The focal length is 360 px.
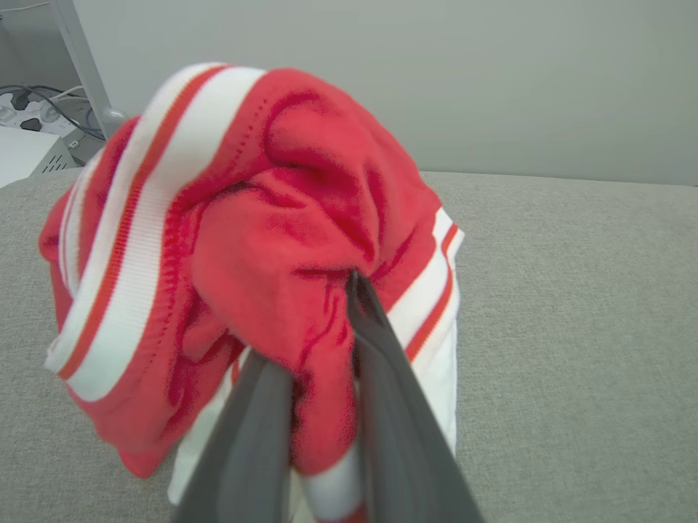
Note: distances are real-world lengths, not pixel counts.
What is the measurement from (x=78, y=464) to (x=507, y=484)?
9.88 inches

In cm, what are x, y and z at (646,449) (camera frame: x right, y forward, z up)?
(20.3, 25.8, -12.9)

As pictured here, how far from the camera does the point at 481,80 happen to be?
51.2cm

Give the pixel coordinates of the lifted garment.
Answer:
(283, 219)

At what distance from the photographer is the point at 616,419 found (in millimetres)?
264

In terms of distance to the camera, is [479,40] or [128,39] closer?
[128,39]

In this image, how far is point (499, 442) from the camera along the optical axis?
23.8 centimetres

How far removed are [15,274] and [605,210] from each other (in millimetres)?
559

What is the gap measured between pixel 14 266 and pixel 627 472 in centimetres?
45.3

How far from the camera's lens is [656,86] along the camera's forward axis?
54.9 cm

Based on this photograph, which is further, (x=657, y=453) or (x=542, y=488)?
(x=657, y=453)

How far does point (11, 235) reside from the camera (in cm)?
25.0

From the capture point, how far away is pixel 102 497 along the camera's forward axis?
0.177 m

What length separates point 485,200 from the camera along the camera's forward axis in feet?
1.224

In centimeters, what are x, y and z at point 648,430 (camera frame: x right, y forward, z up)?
(21.1, 26.6, -11.9)

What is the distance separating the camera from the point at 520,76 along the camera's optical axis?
0.512 m

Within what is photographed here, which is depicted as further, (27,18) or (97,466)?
(27,18)

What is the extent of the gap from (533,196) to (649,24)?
30.7 centimetres
